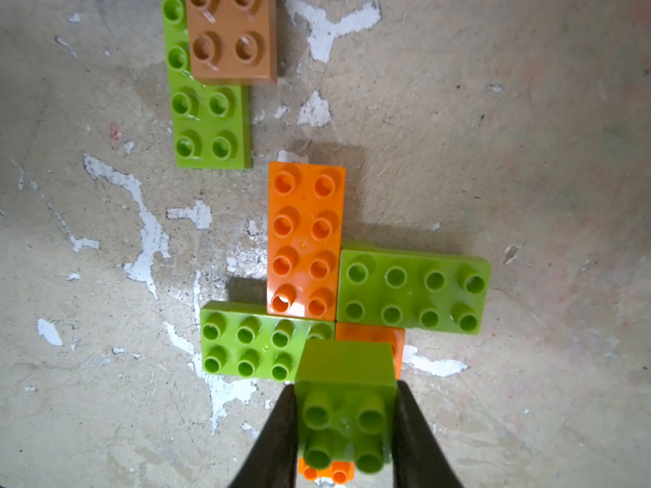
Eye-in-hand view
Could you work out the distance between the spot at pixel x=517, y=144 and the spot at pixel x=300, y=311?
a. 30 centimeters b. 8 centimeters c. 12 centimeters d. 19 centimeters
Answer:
c
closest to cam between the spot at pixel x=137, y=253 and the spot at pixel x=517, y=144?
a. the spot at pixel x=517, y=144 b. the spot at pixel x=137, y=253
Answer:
a
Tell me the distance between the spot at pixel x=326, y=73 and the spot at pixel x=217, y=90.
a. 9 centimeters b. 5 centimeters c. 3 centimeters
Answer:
b
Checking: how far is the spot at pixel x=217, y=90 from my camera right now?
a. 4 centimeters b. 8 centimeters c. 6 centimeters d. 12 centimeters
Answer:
d
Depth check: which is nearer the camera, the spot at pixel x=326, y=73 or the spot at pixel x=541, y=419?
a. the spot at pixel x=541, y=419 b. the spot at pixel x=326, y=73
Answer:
b
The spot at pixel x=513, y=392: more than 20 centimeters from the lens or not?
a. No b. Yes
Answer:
a
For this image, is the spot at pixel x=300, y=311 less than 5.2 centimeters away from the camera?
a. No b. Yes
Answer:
a
